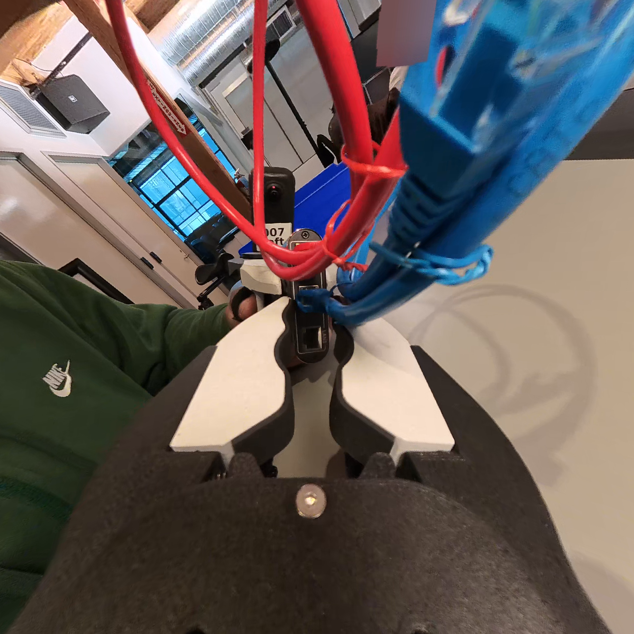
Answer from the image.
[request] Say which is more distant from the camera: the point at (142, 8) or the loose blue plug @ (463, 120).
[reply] The point at (142, 8).
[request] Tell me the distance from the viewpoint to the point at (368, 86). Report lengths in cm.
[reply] 227.6 cm.
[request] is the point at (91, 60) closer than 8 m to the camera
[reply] Yep.
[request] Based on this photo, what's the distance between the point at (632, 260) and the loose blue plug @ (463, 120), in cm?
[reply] 22.3 cm.
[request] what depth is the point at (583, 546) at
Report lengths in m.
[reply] 0.102 m.
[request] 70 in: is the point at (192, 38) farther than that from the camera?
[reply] Yep.
